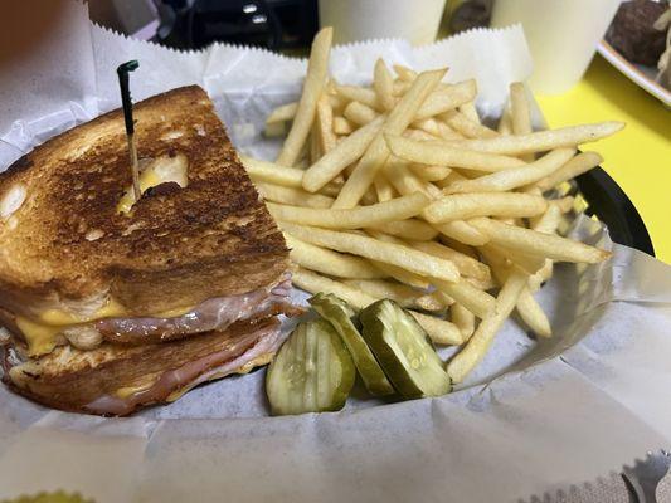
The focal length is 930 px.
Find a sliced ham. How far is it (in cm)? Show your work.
Location: (197, 318)
Endpoints: (71, 341), (290, 301)
Size in pixels = √((290 − 71)² + (341 − 301)²) = 223 px
True size ≈ 8.6 cm
Distance = focal length × true size / size in pixels = 930 × 8.6 / 223 = 35.9 cm
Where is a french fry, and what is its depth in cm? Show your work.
Location: (377, 250)
Endpoints: (280, 225), (458, 273)
Size in pixels = √((458 − 280)² + (273 − 225)²) = 184 px
True size ≈ 7.5 cm
Distance = focal length × true size / size in pixels = 930 × 7.5 / 184 = 37.9 cm
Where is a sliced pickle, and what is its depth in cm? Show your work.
Location: (353, 341)
Endpoints: (321, 293), (387, 394)
Size in pixels = √((387 − 321)² + (394 − 293)²) = 121 px
True size ≈ 4.7 cm
Distance = focal length × true size / size in pixels = 930 × 4.7 / 121 = 36.1 cm
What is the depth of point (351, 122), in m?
0.436
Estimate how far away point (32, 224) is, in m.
0.368
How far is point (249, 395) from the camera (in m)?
0.385
